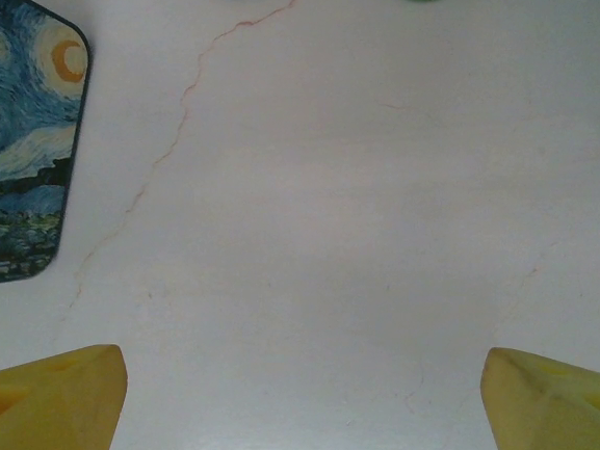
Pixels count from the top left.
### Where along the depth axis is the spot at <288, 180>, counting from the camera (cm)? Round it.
18 centimeters

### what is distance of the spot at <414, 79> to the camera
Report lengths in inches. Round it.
6 inches

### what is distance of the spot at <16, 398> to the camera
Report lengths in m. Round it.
0.07 meters

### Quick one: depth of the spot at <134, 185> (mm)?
199 millimeters

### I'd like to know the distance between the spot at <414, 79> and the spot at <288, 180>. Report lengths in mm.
67 millimeters

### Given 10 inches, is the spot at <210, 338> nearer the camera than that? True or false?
true

